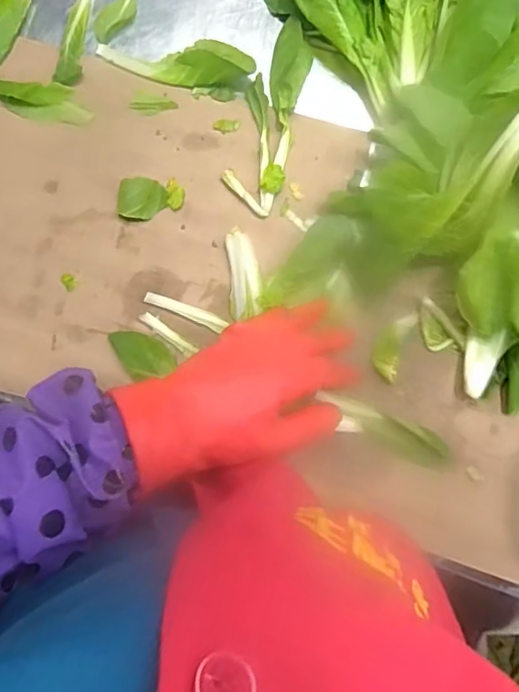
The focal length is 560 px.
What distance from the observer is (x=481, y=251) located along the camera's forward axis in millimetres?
400

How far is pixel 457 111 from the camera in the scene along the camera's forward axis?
0.397 metres

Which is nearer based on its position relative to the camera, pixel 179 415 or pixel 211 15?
pixel 179 415

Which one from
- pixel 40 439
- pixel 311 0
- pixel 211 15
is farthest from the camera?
pixel 211 15

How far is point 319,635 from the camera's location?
226mm

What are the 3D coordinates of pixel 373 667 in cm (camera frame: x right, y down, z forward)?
(4.0, 10.7, 22.4)

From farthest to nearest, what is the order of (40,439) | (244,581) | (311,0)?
(311,0) → (40,439) → (244,581)

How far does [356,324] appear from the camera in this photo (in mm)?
451

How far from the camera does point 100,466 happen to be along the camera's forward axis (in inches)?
12.99

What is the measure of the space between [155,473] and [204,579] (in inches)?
4.90

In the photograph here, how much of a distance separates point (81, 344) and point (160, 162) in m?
0.162

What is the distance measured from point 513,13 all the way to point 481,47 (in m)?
0.033

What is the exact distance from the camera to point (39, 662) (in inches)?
7.32

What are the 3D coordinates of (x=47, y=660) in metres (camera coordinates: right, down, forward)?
(-0.061, 0.087, 0.187)

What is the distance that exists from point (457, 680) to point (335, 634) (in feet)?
0.149

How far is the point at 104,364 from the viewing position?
17.77 inches

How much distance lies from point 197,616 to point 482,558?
0.335m

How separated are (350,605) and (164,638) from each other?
0.260 feet

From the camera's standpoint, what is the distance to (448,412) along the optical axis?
1.511 feet

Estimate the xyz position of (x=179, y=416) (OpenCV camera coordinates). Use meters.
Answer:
(-0.047, 0.036, 0.344)

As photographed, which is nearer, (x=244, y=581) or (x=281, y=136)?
(x=244, y=581)

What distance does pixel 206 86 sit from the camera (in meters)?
0.446

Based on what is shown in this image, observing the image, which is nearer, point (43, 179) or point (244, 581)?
point (244, 581)
